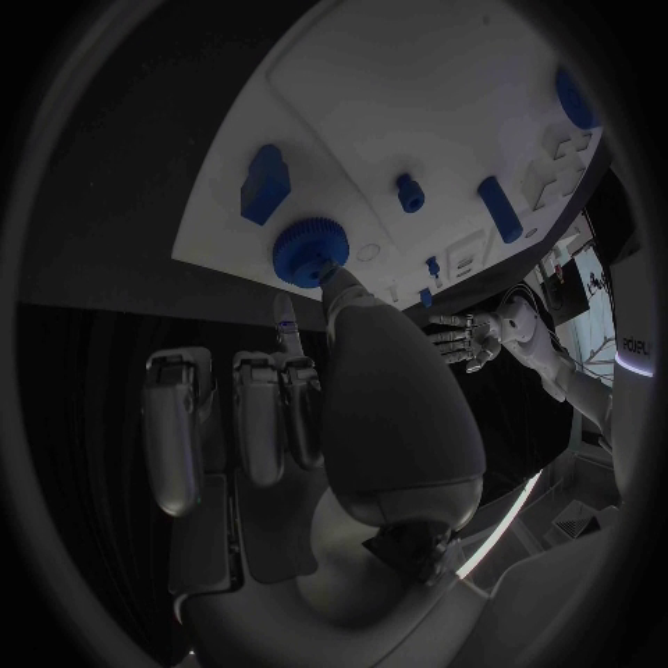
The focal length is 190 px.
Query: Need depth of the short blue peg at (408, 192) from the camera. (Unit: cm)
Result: 8.2 cm
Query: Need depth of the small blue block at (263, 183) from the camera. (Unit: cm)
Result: 6.0 cm
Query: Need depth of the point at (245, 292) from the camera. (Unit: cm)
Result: 18.2 cm
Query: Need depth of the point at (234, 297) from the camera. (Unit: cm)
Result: 18.3 cm
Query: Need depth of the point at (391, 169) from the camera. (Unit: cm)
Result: 7.9 cm
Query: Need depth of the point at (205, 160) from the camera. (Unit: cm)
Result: 6.2 cm
